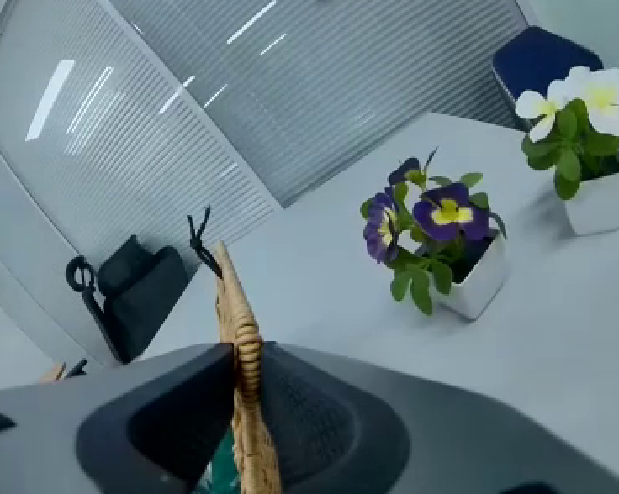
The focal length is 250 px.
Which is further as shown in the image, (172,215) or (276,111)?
(172,215)

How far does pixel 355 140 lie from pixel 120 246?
3.644 ft

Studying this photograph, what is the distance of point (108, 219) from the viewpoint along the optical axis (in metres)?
0.906

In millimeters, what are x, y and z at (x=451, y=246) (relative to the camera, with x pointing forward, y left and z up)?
(210, -119, -1)

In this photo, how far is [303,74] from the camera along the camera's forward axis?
0.671 metres

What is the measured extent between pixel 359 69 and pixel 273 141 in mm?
349

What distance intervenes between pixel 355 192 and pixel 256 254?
1.031 feet

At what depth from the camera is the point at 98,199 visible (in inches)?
33.64

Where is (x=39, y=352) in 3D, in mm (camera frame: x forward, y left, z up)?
(1761, 2899, -1324)

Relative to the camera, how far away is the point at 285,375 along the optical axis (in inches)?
3.74

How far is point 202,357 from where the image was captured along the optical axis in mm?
92

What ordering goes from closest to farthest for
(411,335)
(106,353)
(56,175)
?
(411,335), (56,175), (106,353)

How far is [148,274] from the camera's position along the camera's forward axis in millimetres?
928

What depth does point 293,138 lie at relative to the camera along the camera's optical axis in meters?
0.773

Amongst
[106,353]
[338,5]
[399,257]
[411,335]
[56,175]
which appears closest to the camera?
[399,257]

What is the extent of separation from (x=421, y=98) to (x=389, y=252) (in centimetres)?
74.6

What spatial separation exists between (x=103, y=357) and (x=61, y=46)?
218.1 centimetres

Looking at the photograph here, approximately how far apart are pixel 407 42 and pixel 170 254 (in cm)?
111.5

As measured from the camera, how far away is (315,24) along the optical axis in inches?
23.34

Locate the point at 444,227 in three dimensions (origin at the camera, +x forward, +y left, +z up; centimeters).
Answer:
(17.5, -9.5, 1.2)

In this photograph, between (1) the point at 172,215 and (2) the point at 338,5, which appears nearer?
(2) the point at 338,5

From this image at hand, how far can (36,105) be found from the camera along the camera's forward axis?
60.3 centimetres
